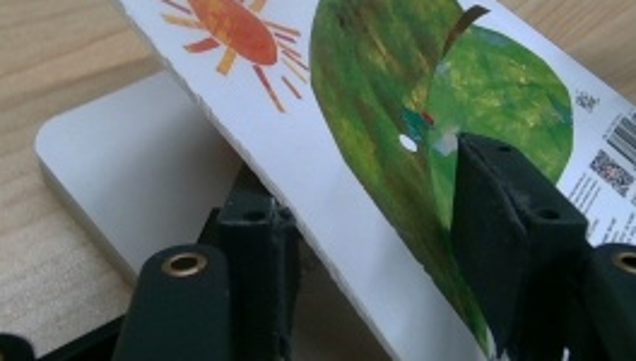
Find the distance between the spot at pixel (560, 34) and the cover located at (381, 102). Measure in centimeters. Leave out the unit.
16.1
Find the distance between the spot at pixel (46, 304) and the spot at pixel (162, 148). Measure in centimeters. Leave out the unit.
4.7
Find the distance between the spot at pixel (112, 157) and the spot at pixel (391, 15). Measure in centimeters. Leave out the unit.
9.7
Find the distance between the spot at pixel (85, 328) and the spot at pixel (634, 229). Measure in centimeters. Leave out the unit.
17.1
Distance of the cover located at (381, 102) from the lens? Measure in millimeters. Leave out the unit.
132
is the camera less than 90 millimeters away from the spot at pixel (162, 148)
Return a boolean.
False
